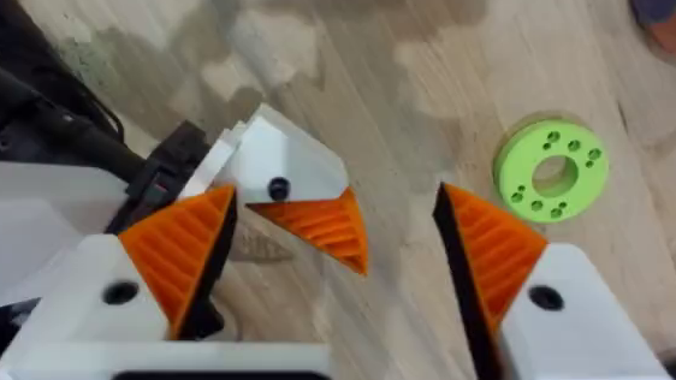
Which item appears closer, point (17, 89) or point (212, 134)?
point (17, 89)

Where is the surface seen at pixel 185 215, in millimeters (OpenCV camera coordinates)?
(-54, 9, 156)

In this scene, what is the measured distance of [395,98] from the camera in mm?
365

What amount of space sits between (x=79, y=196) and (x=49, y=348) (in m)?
0.095

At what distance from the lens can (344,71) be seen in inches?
14.01

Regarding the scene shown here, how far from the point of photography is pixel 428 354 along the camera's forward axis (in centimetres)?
47.6

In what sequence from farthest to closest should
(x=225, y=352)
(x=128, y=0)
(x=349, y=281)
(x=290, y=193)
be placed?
(x=349, y=281), (x=128, y=0), (x=290, y=193), (x=225, y=352)

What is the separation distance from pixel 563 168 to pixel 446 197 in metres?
0.269

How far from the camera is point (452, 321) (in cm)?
46.0

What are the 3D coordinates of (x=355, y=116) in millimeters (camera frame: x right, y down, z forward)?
(15, -63, 371)

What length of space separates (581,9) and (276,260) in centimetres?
33.6

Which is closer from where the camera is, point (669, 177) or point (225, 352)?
point (225, 352)

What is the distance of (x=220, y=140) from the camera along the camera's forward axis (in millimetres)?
180

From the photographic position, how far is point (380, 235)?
0.417 metres

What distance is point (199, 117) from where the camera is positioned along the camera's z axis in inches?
14.56

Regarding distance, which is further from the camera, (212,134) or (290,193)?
(212,134)

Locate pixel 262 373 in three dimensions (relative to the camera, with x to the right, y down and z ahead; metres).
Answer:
(-0.016, 0.038, 0.091)

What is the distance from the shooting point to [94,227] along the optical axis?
7.43 inches

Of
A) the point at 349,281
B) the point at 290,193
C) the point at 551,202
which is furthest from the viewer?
the point at 349,281

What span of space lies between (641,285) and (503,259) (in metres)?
0.403

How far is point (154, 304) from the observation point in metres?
0.112

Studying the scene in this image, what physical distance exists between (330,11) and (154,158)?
20.3cm

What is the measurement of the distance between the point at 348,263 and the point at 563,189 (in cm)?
24.9
